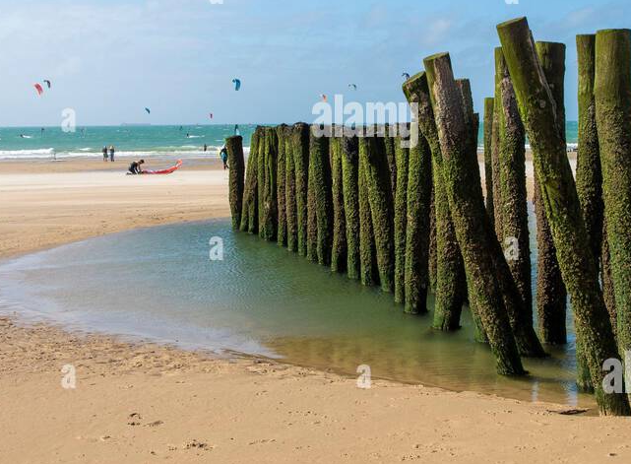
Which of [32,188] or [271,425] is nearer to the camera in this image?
[271,425]

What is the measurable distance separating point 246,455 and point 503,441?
1.68 m

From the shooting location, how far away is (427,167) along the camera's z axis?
10.5 m

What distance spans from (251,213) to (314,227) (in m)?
4.94

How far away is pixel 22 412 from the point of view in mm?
7125

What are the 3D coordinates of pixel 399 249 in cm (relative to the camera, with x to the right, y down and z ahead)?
(117, 24, 1212)

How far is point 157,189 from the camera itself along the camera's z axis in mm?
33783

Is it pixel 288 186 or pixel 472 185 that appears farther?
pixel 288 186

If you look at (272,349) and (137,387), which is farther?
(272,349)

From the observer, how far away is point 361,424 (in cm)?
642

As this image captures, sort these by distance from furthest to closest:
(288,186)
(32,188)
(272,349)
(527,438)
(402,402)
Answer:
(32,188) > (288,186) > (272,349) > (402,402) > (527,438)

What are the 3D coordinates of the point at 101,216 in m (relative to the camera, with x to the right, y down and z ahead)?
(-5.73, -0.45, 23.78)

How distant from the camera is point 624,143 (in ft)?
21.0

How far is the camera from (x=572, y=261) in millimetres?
6376

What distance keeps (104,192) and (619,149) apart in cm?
2805

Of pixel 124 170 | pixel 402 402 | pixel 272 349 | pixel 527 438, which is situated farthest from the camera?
pixel 124 170

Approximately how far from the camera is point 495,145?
408 inches

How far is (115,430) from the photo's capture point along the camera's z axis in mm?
6524

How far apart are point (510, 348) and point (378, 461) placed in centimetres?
295

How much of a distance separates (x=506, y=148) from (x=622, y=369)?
10.8 ft

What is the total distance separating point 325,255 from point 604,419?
9428 mm

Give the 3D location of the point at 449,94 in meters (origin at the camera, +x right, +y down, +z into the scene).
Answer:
(1.24, -1.28, 7.92)

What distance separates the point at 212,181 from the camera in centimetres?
3830
